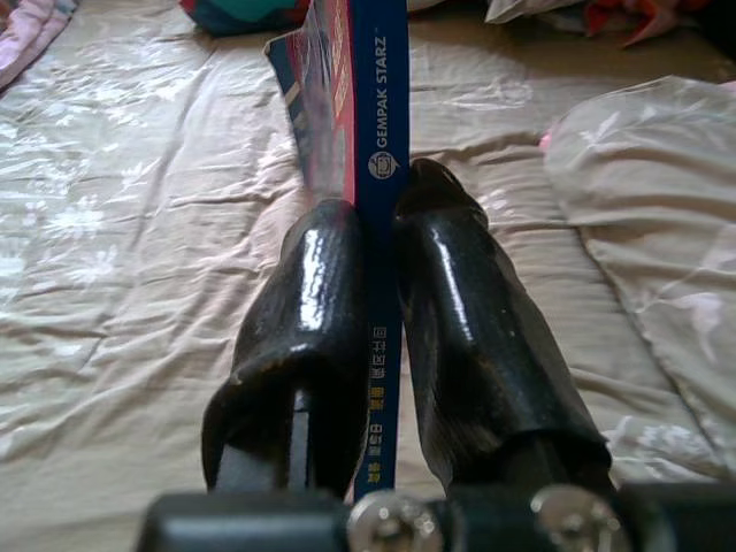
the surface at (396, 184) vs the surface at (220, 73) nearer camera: the surface at (396, 184)
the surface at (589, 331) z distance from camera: 447 mm
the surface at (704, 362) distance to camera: 350 mm
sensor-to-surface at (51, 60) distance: 919 mm
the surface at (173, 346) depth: 465 mm
